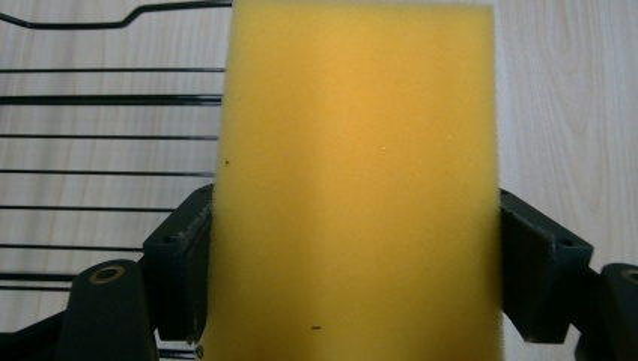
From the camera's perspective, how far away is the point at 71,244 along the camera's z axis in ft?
0.594

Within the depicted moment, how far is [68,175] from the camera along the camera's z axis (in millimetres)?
189

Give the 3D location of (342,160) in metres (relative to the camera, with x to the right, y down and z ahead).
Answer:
(0.005, -0.005, 0.075)

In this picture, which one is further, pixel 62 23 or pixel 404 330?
pixel 62 23

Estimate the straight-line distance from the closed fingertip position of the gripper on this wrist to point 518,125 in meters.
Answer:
0.134

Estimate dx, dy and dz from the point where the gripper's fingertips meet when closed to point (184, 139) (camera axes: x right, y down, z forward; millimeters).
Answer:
(-88, -32, 77)

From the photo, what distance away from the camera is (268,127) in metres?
0.076

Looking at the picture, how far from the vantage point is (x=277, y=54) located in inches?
3.05

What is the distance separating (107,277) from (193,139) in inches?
5.41

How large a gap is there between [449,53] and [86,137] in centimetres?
20.4

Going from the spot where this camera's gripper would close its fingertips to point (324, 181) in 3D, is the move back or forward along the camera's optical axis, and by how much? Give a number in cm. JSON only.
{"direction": "back", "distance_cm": 3.9}

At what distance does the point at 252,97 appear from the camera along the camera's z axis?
0.077 metres

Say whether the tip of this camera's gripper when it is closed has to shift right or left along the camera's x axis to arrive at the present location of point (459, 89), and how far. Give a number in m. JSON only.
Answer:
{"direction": "right", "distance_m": 0.024}

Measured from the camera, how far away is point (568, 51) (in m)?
0.195

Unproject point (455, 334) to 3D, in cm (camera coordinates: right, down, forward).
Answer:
(3.1, 3.5, 7.3)

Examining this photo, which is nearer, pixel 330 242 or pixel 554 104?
pixel 330 242

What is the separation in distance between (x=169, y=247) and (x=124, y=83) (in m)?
0.176

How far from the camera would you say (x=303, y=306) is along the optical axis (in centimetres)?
7.2

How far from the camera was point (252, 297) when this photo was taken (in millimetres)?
74

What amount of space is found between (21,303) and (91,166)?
0.081 metres

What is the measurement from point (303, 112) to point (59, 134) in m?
0.191

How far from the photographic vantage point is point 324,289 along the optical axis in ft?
0.238

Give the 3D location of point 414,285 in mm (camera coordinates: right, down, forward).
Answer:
(21, 23, 73)
